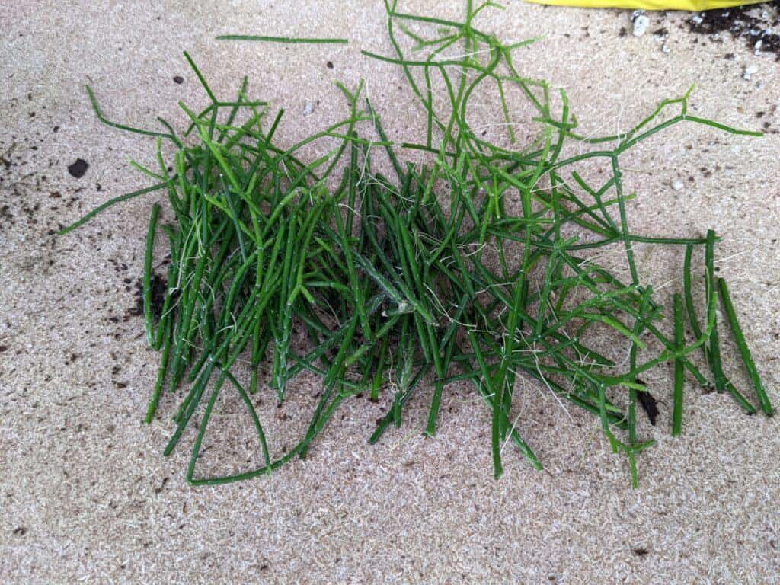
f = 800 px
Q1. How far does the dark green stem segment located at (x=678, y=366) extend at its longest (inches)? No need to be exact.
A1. Roughly 4 inches.

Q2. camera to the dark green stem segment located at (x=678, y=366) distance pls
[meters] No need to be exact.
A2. Roughly 0.54 meters.

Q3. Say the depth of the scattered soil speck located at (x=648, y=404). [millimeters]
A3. Roughly 545 millimeters.

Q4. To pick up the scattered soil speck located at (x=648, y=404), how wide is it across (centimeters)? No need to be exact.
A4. Roughly 1 centimeter.

